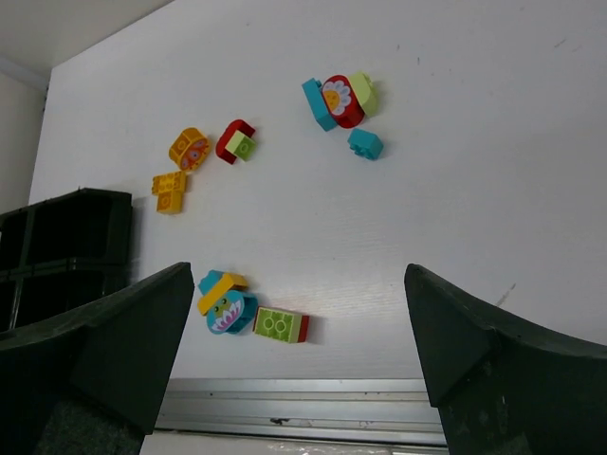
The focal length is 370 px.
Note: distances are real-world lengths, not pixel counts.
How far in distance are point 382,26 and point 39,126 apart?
855 mm

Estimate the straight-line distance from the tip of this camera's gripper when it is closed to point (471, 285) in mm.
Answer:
287

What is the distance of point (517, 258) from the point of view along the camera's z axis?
0.365 meters

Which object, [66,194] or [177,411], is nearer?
[177,411]

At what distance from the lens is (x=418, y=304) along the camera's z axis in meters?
0.130

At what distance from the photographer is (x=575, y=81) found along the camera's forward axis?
37.8 cm

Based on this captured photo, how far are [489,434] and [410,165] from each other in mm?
381

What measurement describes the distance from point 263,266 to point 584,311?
35.0 centimetres

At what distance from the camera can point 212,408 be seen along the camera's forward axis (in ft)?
1.593

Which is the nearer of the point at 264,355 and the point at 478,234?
the point at 478,234

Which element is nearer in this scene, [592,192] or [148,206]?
[592,192]

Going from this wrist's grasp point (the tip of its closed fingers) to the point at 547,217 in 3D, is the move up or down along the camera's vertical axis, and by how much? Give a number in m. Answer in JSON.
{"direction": "up", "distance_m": 0.026}

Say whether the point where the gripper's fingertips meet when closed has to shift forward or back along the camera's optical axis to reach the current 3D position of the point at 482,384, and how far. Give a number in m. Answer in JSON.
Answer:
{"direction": "back", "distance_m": 0.066}

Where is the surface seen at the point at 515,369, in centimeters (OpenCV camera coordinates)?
(3.8, 2.7, 6.9)

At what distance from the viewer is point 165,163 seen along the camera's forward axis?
0.625 meters

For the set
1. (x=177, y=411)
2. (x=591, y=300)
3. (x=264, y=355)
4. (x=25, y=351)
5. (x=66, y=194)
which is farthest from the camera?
(x=66, y=194)

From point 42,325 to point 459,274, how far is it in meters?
0.370

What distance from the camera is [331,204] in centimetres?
46.9

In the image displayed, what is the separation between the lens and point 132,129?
68.8 centimetres

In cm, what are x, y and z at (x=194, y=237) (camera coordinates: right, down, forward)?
(-17.5, 1.9, 55.7)

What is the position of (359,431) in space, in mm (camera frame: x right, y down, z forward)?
(51, 221, 395)

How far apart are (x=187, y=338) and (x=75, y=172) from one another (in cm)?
45.8

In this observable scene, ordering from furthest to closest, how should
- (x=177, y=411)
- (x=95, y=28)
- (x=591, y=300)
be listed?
(x=95, y=28), (x=177, y=411), (x=591, y=300)

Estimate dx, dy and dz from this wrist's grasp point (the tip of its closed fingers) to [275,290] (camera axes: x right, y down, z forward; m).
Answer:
(-0.040, 0.065, 0.327)

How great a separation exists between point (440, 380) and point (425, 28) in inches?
18.75

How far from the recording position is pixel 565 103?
376 millimetres

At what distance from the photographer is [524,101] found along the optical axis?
15.55 inches
